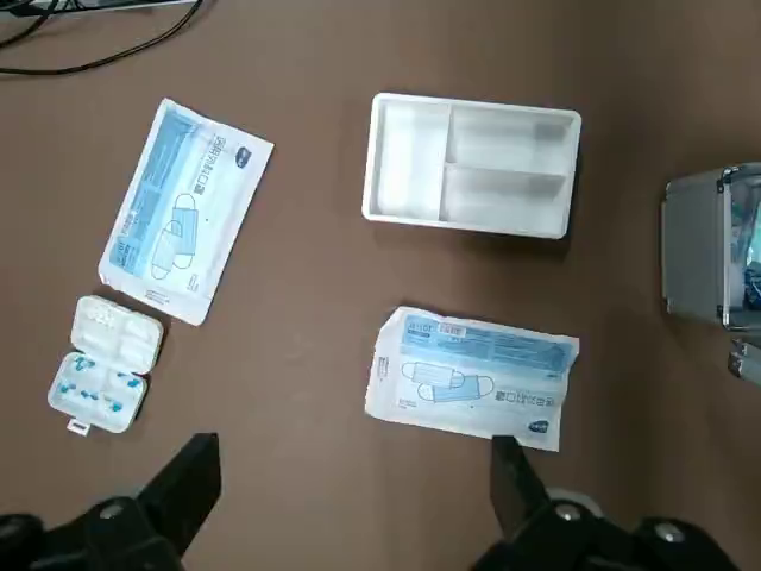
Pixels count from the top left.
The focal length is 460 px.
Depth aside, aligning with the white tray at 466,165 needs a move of 0.10 m to the right and 0.15 m up.
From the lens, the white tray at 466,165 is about 0.54 m away.
